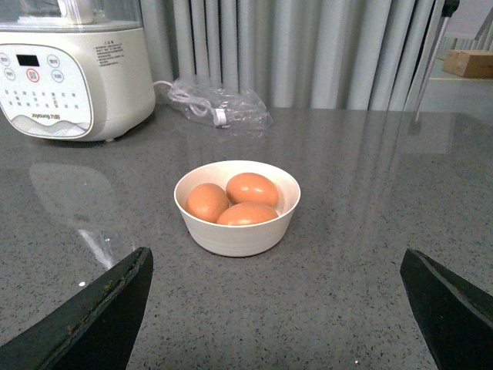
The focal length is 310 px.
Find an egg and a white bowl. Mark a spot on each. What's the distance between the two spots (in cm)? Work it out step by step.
Egg: at (247, 186), depth: about 31.0 cm
White bowl: at (221, 239), depth: about 25.6 cm
Offset in the image plane: about 4.9 cm
Depth offset = 31.0 - 25.6 = 5.4 cm
Total distance = sqrt(offset in the image plane^2 + depth offset^2) = sqrt(4.9^2 + 5.4^2) = 7.3 cm
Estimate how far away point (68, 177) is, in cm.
40.8
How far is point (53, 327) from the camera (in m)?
0.064
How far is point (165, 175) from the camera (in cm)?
41.6
